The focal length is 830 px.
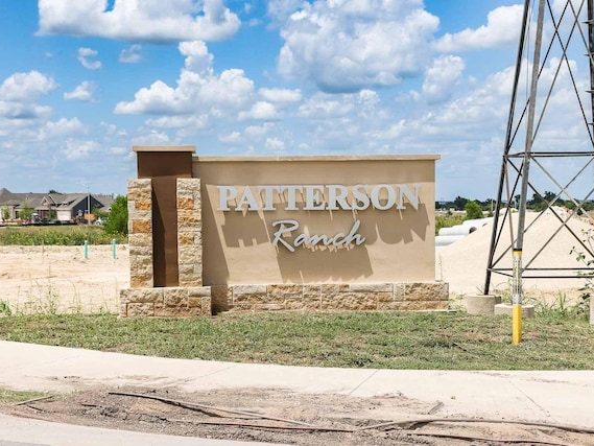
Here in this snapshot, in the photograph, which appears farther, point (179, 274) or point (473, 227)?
point (473, 227)

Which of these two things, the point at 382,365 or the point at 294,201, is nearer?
the point at 382,365

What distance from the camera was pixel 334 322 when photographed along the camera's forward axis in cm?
1542

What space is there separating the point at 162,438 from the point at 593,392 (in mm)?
4971

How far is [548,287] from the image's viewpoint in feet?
81.8

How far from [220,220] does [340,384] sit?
307 inches

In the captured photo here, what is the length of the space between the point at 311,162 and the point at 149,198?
340cm

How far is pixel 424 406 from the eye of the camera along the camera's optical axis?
8885mm

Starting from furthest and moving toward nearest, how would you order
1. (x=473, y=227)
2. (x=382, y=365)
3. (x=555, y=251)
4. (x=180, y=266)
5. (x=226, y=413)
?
(x=473, y=227)
(x=555, y=251)
(x=180, y=266)
(x=382, y=365)
(x=226, y=413)

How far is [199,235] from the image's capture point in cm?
1688

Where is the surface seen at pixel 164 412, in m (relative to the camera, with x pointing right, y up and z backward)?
(-1.42, -2.02, -8.92)

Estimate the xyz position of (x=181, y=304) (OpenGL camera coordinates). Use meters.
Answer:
(-2.34, -1.64, -16.84)

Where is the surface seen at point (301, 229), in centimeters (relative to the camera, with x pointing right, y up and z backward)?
(9, -13, -1744)

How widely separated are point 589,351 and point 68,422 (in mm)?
7777

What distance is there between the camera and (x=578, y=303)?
17989 millimetres

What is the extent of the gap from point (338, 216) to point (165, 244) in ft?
11.9

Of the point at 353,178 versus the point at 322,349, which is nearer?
the point at 322,349

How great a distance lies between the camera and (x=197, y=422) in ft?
27.7

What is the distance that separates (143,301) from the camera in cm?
1673

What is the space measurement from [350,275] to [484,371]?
6821 millimetres

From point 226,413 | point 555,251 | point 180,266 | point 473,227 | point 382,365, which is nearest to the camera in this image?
point 226,413

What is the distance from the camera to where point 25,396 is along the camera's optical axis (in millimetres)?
9748

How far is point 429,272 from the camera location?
57.5ft
